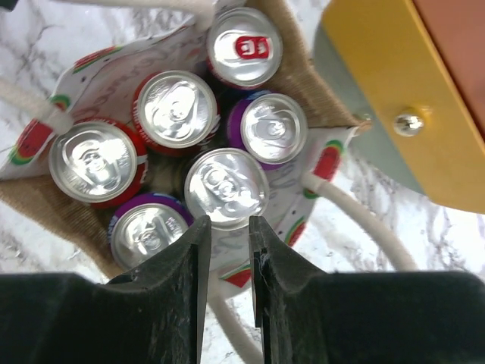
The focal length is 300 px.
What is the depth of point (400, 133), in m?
0.24
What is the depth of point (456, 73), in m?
0.20
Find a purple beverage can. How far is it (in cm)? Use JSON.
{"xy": [267, 127], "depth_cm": 22.9}
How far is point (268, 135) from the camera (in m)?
0.23
